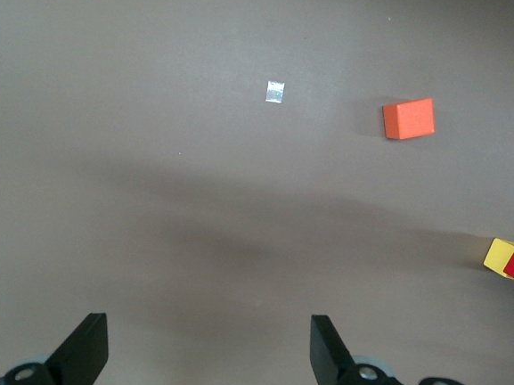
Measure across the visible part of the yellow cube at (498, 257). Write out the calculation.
Physical size: about 5.4 cm
Edges: (498, 239), (498, 273)
Apparent size = 273 - 239 = 34 px
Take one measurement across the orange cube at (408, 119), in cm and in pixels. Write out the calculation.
Physical size: about 5.0 cm
Edges: (406, 102), (412, 137)
Apparent size = sqrt((412 - 406)^2 + (137 - 102)^2) = 36 px
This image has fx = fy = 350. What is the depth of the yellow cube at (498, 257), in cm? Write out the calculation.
Distance from the camera = focal length * physical size / apparent size = 350 * 5.4 / 34 = 55.6 cm
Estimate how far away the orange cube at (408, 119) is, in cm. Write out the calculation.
Distance from the camera = focal length * physical size / apparent size = 350 * 5.0 / 36 = 48.6 cm
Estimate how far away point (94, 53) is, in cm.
51.0
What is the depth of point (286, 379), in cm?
62.2
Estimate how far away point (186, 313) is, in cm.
59.7
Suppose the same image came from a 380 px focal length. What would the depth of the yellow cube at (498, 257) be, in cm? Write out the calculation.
Distance from the camera = focal length * physical size / apparent size = 380 * 5.4 / 34 = 60.4 cm
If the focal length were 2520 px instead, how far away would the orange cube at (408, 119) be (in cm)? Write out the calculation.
Distance from the camera = focal length * physical size / apparent size = 2520 * 5.0 / 36 = 350.0 cm
